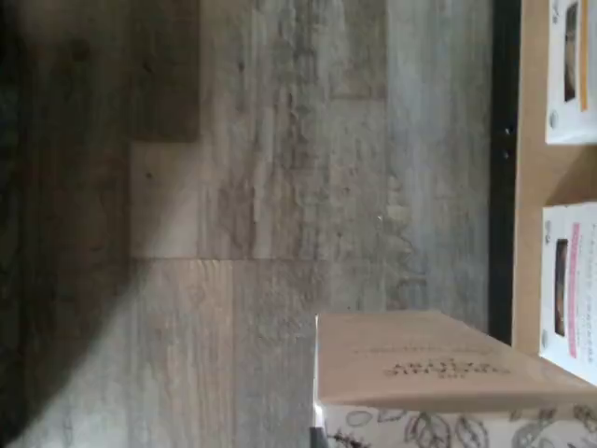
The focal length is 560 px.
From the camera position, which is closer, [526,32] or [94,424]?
[526,32]

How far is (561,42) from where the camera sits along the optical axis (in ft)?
1.40

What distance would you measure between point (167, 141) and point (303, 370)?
0.25 m

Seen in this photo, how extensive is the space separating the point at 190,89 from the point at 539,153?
309 mm

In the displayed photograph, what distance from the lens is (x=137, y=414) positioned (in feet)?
1.72

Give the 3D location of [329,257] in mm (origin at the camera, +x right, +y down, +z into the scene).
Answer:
(22, 21, 523)

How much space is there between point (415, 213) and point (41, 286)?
0.35m

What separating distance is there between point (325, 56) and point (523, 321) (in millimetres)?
290

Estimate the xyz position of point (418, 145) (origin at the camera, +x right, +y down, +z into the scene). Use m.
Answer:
(0.104, -0.083, 0.524)

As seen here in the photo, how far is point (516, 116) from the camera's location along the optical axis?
46.1 cm

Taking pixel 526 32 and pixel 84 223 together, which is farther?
pixel 84 223

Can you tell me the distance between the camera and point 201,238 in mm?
522

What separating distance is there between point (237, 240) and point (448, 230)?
19.7cm

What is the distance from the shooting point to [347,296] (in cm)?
52.4

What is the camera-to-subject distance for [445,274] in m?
0.53

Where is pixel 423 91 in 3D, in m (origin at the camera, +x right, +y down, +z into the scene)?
(0.108, -0.132, 0.523)

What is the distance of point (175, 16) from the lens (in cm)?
52.0

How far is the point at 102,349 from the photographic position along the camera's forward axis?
1.716 feet

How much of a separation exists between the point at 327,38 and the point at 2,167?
322 millimetres

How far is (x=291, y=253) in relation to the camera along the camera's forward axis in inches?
20.59

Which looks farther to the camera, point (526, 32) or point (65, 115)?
point (65, 115)
